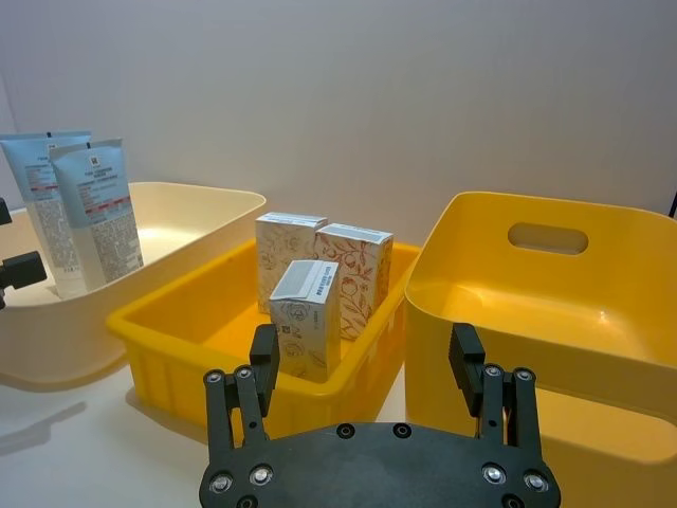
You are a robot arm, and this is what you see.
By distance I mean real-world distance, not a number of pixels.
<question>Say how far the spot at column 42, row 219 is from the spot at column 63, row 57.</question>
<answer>~0.371m.</answer>
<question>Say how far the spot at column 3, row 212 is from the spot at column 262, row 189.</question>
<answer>~0.322m.</answer>
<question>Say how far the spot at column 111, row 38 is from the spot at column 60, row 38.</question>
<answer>~0.106m.</answer>
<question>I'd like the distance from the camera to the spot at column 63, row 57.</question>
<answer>~0.636m.</answer>
